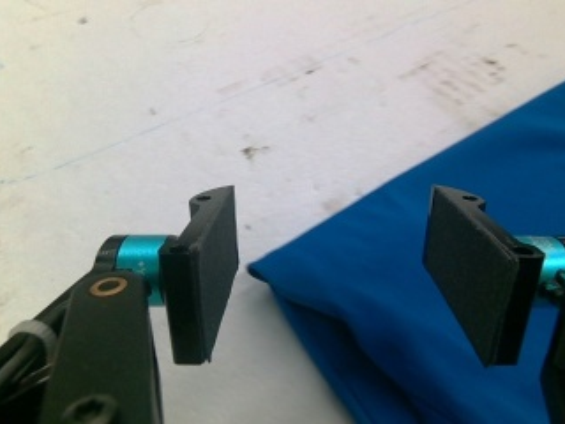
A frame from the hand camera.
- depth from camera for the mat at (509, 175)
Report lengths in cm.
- 19.0 centimeters
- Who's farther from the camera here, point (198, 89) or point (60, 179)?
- point (198, 89)
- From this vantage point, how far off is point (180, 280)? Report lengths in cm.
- 7.7 centimeters
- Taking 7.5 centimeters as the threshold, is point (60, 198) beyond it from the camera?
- yes
